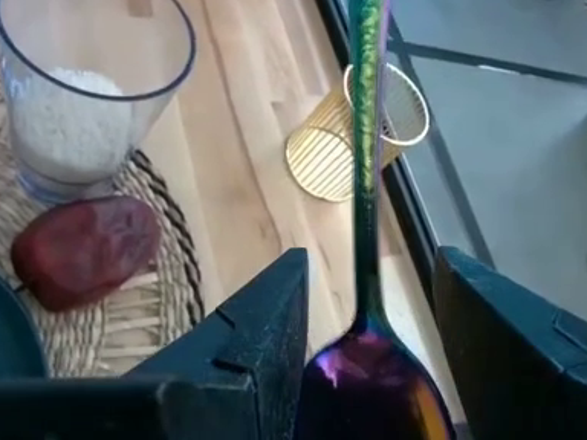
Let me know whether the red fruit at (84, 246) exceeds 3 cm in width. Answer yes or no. yes
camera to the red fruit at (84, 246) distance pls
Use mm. Roughly 265 mm from the viewpoint.
